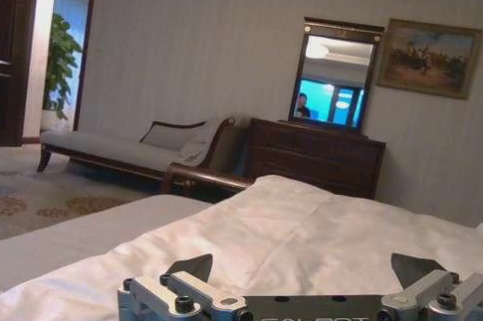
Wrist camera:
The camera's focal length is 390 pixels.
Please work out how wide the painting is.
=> roughly 2.5 ft
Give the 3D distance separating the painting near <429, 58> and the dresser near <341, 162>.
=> roughly 4.1 ft
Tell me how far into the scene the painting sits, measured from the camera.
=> roughly 11.1 ft
